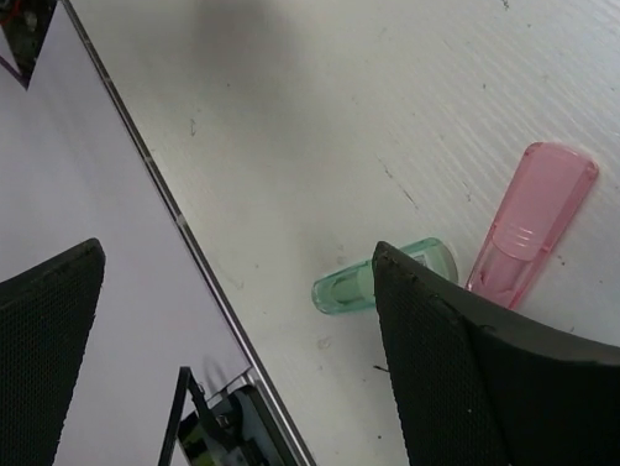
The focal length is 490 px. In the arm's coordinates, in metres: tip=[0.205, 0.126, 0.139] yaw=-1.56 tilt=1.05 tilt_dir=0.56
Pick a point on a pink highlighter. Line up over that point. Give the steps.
Pink highlighter: pixel (555, 178)
Spot straight below the gripper: (419, 222)
Error right in the picture ≈ 0.062 m
Error up in the picture ≈ 0.023 m
Picture right, in the arm's axes = (cos(yaw), sin(yaw)) = (cos(-1.56), sin(-1.56)) = (0.011, -1.000)
Picture up, in the arm's axes = (-sin(yaw), cos(yaw)) = (1.000, 0.011)
Move = error right × picture right + error up × picture up = 0.062 × (0.011, -1.000) + 0.023 × (1.000, 0.011) = (0.024, -0.062) m
Target = tip + move = (0.205, 0.126) + (0.024, -0.062) = (0.229, 0.064) m
Length of the move = √(0.024² + (-0.062)²) = 0.066 m
Lined up before the move (within 0.02 m)? 0.066 ≥ 0.02, so no
